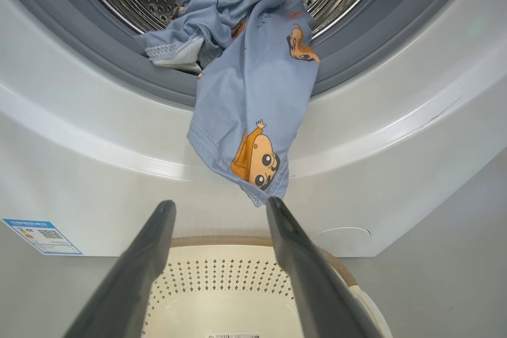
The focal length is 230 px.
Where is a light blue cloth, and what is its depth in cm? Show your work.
Position in the image: (256, 81)
Endpoints: (198, 82), (306, 110)
Apparent size = sqrt((306 - 198)^2 + (110 - 82)^2) = 112 px
Actual size: about 8.0 cm
Distance from the camera = focal length * actual size / apparent size = 230 * 8.0 / 112 = 16.4 cm
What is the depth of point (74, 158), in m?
0.211
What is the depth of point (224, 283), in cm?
35.0
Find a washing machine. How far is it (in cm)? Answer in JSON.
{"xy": [60, 115], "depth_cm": 19.3}
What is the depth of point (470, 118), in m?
0.186
